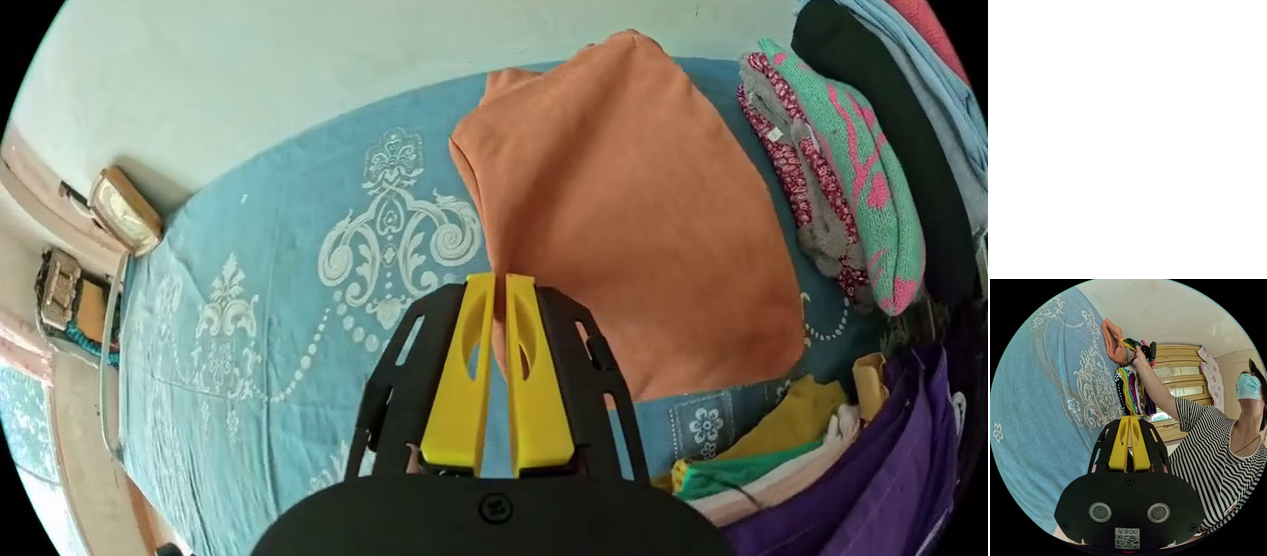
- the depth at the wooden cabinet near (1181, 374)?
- approx. 1673 millimeters
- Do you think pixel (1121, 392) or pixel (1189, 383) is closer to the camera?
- pixel (1121, 392)
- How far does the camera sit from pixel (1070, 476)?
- approx. 151 millimeters
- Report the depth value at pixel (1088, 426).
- approx. 288 millimeters
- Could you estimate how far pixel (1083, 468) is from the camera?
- approx. 206 millimeters
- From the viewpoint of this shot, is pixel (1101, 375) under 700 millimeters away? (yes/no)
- yes
